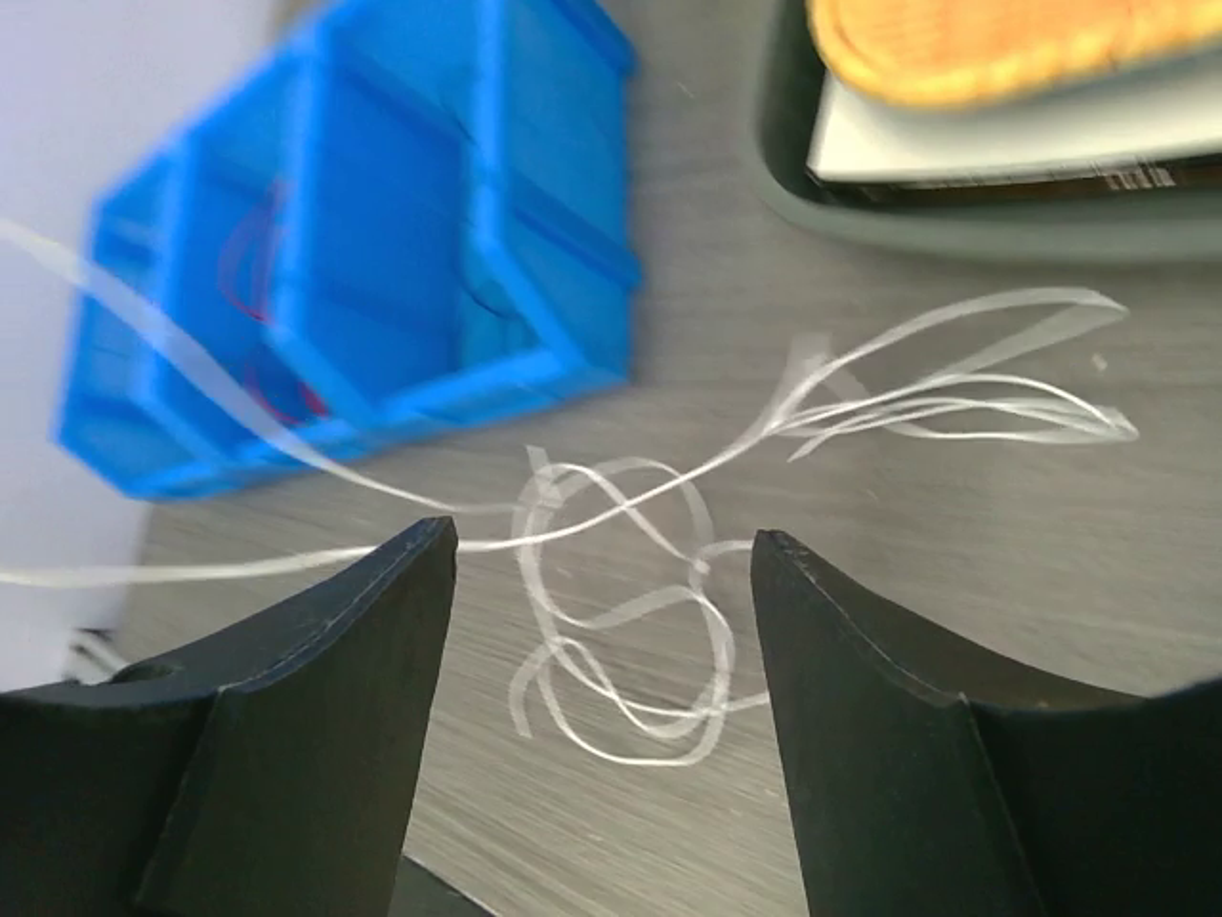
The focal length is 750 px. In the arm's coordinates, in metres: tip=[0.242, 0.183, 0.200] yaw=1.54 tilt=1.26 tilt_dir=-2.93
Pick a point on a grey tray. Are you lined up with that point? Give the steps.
Grey tray: at (1148, 228)
Where the gripper would land if lowered straight down: (889, 617)
Offset right in the picture ~ 0.102 m
Offset up in the picture ~ 0.095 m
Picture right, in the arm's axes = (cos(yaw), sin(yaw)) = (cos(1.54), sin(1.54)) = (0.031, 1.000)
Picture up, in the arm's axes = (-sin(yaw), cos(yaw)) = (-1.000, 0.031)
Move = offset right * picture right + offset up * picture up = 0.102 * (0.031, 1.000) + 0.095 * (-1.000, 0.031) = (-0.092, 0.105) m
Target = tip + move = (0.242, 0.183) + (-0.092, 0.105) = (0.150, 0.288) m
Distance to move = sqrt((-0.092)**2 + 0.105**2) = 0.140 m
Lined up (within 0.02 m)? 0.140 >= 0.02, so no
